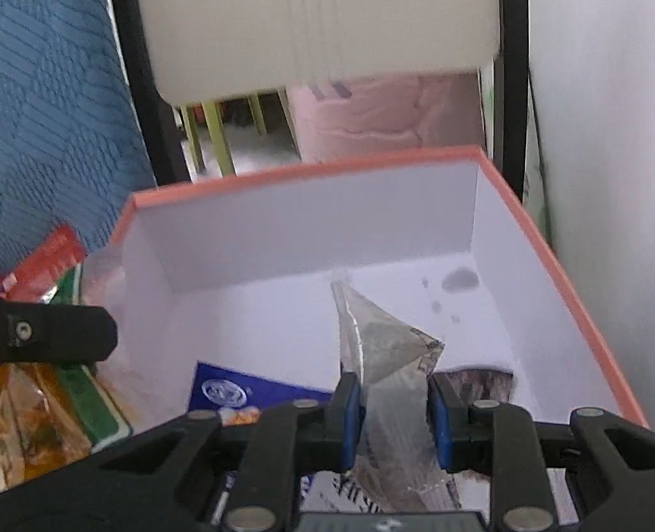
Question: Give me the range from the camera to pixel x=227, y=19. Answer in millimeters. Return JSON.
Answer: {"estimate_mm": 345}

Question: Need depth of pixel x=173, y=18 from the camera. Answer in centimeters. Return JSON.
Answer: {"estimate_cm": 34.1}

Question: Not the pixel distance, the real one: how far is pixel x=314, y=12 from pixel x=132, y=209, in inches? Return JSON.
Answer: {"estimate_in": 8.5}

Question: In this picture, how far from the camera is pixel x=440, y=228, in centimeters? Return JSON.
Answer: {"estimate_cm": 42.4}

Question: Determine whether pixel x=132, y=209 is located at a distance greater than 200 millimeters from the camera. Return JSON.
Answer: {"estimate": true}

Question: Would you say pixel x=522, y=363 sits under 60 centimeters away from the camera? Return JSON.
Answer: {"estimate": true}

